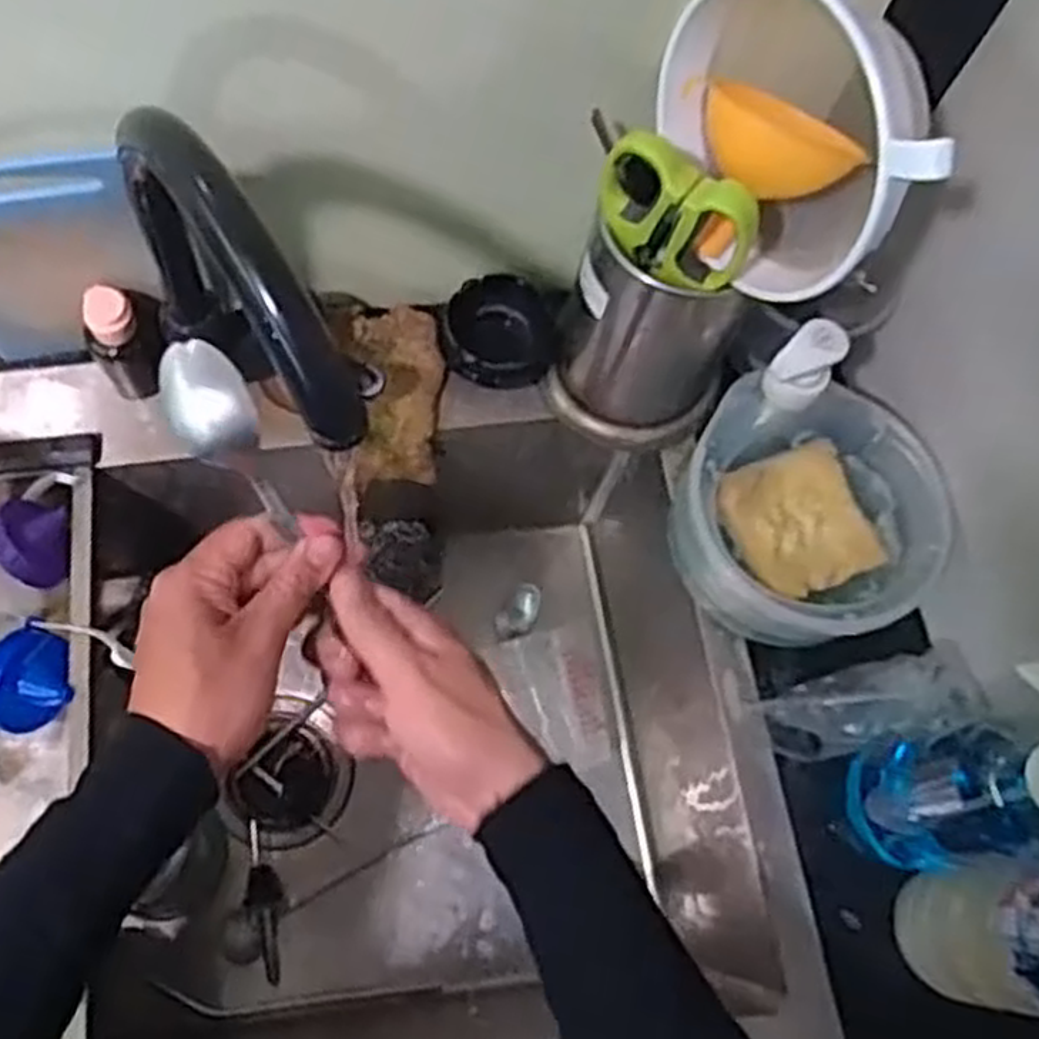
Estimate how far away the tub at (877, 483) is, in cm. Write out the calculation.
Edges: (668, 514), (955, 512)
True span ≈ 16.6 cm
Span in the image = sqrt((955 - 668)^2 + (514 - 512)^2) = 287 px
Focal length ≈ 1030 px
Depth = focal length * true span / span in the image = 1030 * 16.6 / 287 = 59.6 cm
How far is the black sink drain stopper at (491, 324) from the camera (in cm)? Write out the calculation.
Edges: (440, 329), (558, 329)
True span ≈ 7.7 cm
Span in the image = 558 - 440 = 118 px
Depth = focal length * true span / span in the image = 1030 * 7.7 / 118 = 67.2 cm
